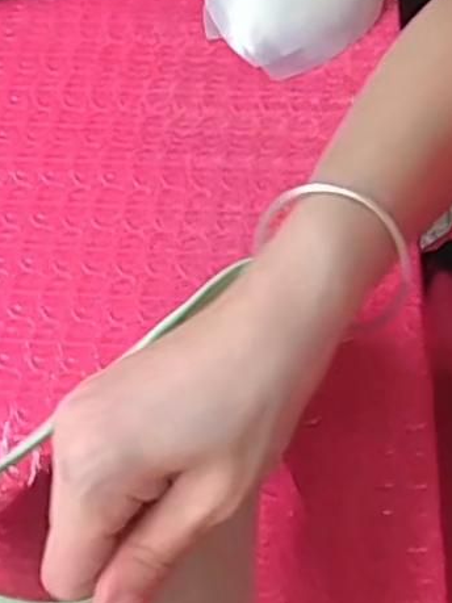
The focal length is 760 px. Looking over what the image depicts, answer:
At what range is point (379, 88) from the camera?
12.11 inches

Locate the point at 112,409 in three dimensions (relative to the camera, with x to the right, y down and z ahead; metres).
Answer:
(-0.032, 0.030, 0.216)

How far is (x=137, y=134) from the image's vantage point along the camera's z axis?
426mm

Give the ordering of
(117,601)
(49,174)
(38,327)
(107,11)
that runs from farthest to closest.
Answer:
1. (107,11)
2. (49,174)
3. (38,327)
4. (117,601)

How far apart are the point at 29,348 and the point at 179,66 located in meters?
0.190

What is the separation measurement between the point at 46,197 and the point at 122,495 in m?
0.240

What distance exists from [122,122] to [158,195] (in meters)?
0.054

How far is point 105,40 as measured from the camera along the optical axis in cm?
46.1

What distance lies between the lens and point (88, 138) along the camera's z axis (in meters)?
0.428

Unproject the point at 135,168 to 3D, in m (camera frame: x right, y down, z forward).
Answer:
(-0.048, -0.072, 0.415)

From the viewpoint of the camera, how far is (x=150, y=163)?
1.364 feet

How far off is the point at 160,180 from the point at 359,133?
141 millimetres

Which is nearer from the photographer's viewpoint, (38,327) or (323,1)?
(38,327)

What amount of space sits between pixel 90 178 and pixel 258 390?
0.235 m

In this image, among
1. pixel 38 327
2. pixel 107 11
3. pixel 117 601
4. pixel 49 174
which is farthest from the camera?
pixel 107 11

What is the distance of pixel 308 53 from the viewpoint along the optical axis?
0.436 m

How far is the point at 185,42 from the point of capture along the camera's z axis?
1.495ft

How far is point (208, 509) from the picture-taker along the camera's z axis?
0.214 meters

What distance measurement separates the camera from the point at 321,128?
415mm

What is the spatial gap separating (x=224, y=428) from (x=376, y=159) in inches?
5.56

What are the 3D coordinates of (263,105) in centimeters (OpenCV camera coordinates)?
(2.2, -11.1, 42.7)

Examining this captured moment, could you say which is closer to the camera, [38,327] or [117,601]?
[117,601]

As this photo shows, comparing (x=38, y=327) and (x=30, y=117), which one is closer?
(x=38, y=327)
